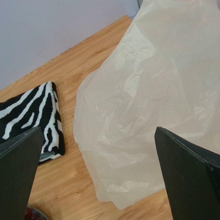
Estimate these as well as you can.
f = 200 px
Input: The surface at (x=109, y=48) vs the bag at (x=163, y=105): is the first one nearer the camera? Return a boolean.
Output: false
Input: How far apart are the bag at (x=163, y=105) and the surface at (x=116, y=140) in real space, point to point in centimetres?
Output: 8.5cm
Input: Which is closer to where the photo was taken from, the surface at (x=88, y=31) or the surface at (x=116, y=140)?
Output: the surface at (x=116, y=140)
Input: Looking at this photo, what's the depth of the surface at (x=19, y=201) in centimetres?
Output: 10.5cm
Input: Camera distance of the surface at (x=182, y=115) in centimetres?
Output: 28.5cm
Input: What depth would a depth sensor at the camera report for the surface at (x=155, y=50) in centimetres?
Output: 28.6cm
